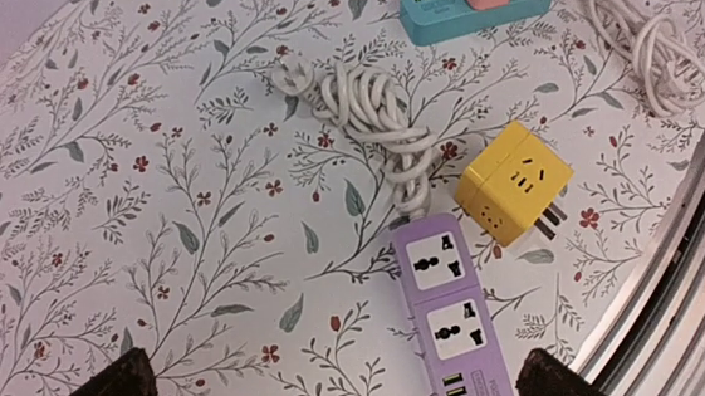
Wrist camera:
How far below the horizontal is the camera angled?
roughly 71 degrees
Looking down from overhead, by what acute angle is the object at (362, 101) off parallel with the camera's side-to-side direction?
roughly 48 degrees
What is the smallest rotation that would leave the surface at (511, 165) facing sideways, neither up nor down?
roughly 89 degrees
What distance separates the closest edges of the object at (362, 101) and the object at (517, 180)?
roughly 19 millimetres
